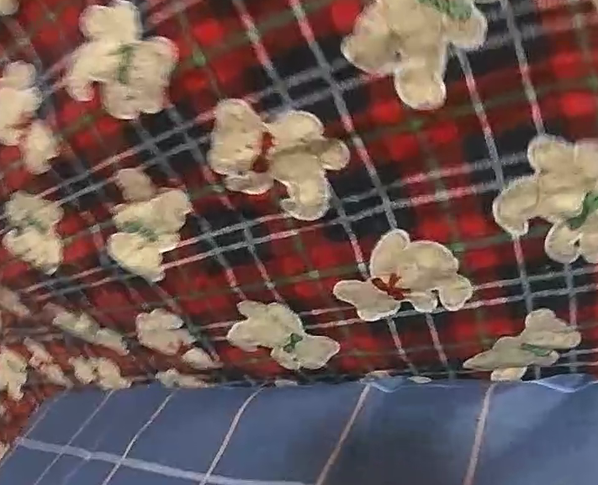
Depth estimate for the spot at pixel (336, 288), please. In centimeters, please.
29.7
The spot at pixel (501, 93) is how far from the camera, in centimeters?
21.0
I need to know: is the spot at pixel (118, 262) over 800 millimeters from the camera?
Nope
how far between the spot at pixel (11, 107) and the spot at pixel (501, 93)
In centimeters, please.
28.8
